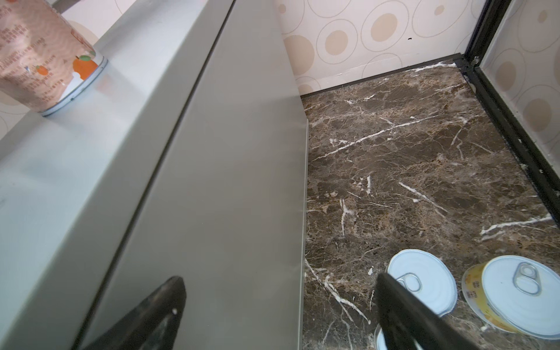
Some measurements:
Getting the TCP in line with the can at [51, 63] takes 14.8 centimetres to the left and 9.0 centimetres up.
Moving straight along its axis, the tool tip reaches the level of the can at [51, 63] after 8.5 centimetres.
